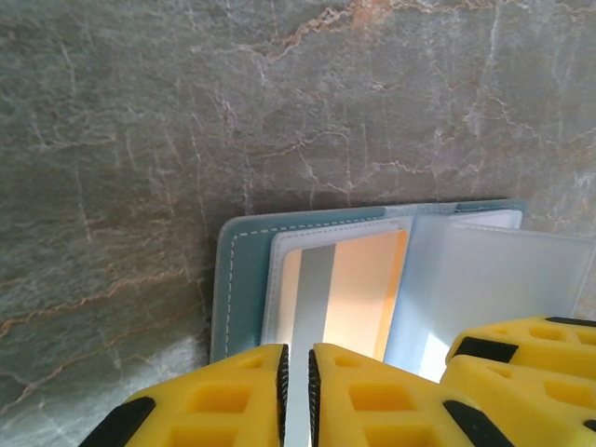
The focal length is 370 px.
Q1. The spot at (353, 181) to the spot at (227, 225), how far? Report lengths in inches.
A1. 2 inches.

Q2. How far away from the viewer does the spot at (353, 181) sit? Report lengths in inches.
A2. 4 inches.

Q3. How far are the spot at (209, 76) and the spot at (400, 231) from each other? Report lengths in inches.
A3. 3 inches.

